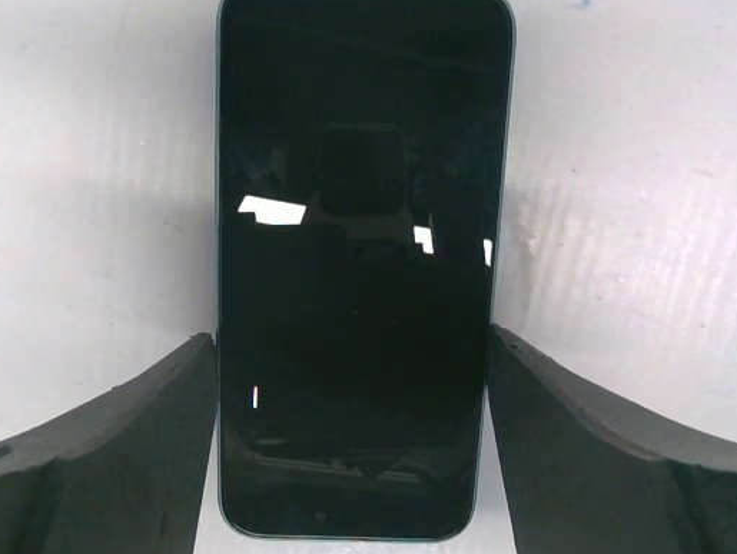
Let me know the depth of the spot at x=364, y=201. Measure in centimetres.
~14.2 centimetres
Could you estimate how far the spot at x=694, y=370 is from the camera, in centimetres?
~15.4 centimetres
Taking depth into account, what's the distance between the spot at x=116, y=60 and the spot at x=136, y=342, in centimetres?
~7.6 centimetres
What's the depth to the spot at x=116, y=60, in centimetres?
~14.4 centimetres
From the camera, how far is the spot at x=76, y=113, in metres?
~0.146 metres
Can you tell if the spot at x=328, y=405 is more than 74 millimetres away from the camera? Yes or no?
Yes
